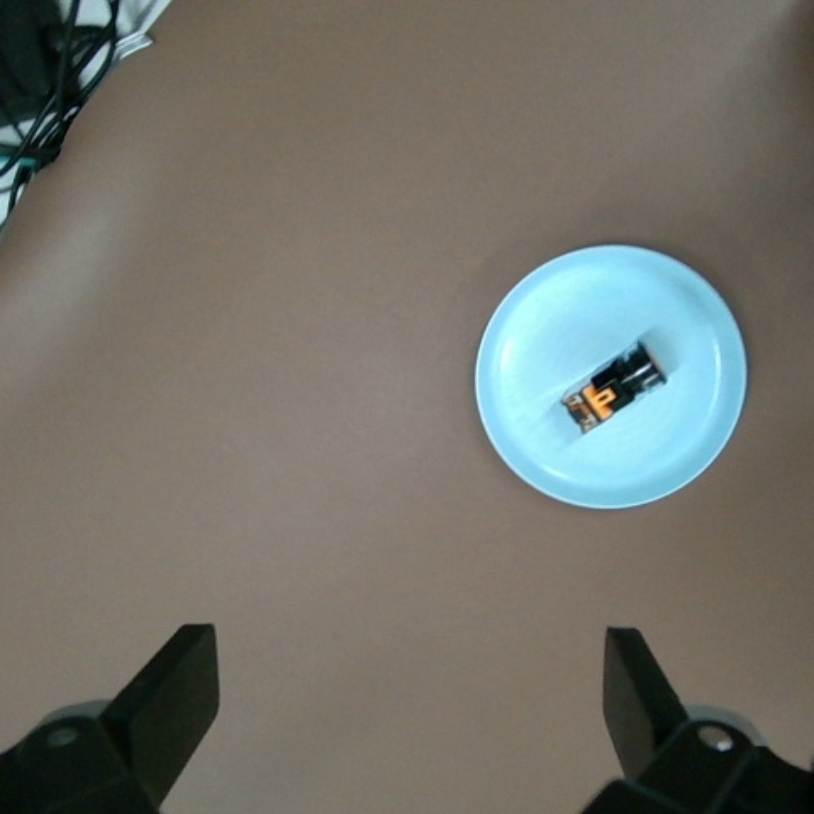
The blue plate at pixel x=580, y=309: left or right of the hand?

right

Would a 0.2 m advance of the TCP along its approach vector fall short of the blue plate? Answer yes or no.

yes

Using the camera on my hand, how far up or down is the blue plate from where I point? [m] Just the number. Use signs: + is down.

-0.110

